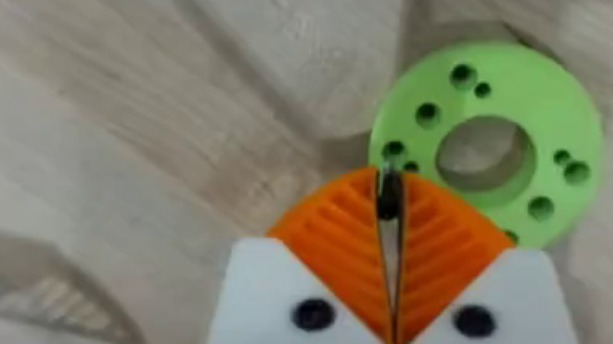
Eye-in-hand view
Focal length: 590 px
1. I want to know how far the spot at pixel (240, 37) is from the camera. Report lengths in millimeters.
234 mm
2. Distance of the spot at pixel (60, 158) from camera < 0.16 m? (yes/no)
No
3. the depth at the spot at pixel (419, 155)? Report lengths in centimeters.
21.9 cm
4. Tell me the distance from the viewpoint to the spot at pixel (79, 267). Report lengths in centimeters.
28.3 cm
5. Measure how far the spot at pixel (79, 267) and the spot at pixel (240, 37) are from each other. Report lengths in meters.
0.132 m
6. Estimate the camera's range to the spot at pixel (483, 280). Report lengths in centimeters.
14.9 cm
